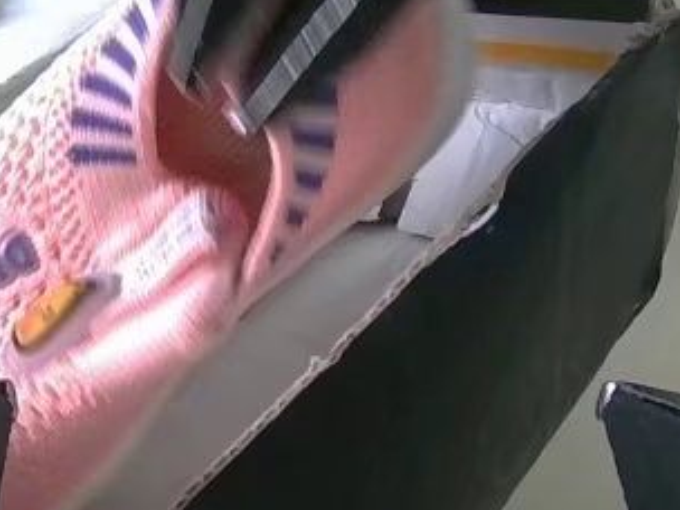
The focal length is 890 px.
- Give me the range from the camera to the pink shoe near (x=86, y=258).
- 16.9 centimetres.
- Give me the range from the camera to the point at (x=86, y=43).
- 18.0 centimetres.
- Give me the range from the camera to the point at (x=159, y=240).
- 16.2 centimetres.
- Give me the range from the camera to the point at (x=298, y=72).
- 12.1 centimetres.
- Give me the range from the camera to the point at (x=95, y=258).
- 16.9 centimetres.
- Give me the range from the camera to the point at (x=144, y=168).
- 16.7 centimetres.
